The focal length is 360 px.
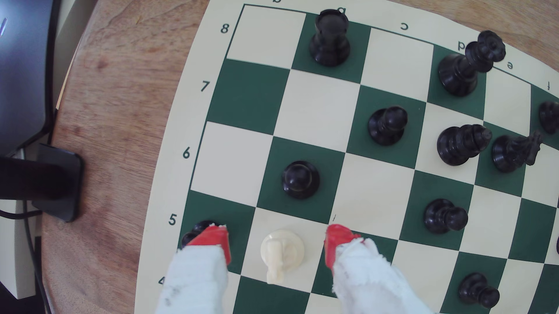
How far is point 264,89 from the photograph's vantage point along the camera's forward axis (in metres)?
0.19

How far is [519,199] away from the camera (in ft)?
0.56

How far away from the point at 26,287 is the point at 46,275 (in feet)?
0.14

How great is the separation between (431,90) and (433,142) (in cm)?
2.9

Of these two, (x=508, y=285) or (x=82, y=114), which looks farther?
(x=82, y=114)

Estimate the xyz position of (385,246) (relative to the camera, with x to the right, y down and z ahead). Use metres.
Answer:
(0.047, 0.042, 0.176)

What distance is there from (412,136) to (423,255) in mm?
63

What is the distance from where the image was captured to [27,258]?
0.638ft

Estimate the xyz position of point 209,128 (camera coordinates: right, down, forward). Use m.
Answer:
(-0.045, -0.019, 0.187)

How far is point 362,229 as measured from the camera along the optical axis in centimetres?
17.7

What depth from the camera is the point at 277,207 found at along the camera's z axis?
0.593 ft

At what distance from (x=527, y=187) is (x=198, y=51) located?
211mm

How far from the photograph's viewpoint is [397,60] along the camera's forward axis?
0.18 meters

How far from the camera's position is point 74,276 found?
7.36 inches

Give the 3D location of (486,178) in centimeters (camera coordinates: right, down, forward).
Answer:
(10.8, 0.8, 17.5)

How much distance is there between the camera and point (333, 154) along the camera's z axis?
0.594 ft

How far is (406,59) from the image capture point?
18.2 cm

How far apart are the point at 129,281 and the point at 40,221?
0.303ft

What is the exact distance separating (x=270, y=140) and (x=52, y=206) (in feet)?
0.51

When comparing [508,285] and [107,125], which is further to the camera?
[107,125]
